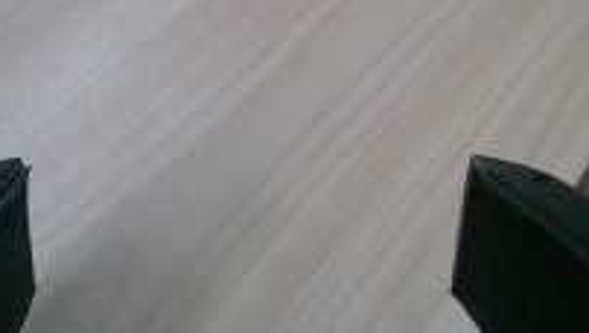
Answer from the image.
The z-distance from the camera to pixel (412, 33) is 7.4 inches.
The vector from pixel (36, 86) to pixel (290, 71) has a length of 2.6 inches.
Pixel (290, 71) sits 6.6 inches from the camera.
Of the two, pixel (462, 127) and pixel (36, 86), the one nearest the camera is pixel (36, 86).
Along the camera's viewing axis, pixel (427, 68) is 7.3 inches out.
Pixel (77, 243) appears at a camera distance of 5.2 inches.
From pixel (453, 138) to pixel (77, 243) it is 4.1 inches.
